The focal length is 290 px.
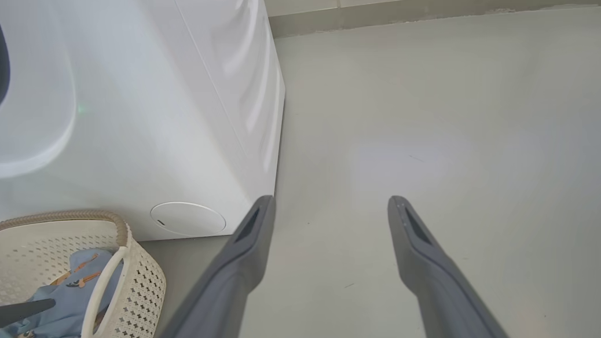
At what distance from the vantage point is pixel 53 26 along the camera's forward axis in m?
0.22

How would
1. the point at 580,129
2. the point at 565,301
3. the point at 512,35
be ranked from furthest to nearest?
the point at 512,35 > the point at 580,129 > the point at 565,301

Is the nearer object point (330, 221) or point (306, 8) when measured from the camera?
point (330, 221)

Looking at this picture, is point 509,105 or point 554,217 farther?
point 509,105

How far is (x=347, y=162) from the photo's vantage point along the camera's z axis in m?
0.54

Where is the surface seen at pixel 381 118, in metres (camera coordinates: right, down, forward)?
(0.177, -0.109, 0.607)

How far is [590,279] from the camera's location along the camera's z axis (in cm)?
33.9

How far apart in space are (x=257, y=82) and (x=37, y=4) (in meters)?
0.29

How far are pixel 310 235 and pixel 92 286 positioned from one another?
0.940 ft

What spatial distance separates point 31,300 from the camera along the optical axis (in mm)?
396

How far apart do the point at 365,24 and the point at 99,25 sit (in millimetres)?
836

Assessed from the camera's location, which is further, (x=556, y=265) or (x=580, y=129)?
(x=580, y=129)

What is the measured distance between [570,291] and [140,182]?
21.82 inches

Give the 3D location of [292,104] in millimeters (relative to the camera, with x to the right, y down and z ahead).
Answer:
(-18, -155, 693)

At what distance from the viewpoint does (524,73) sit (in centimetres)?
62.3

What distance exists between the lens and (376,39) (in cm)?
83.5

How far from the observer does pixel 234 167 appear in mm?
343

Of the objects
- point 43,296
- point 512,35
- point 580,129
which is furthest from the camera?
point 512,35

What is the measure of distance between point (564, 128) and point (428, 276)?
647mm

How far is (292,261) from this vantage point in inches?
17.24

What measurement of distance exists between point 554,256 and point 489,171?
15.9 cm

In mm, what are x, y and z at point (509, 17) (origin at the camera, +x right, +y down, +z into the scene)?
(640, -466, 802)

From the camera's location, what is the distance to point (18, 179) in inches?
14.28
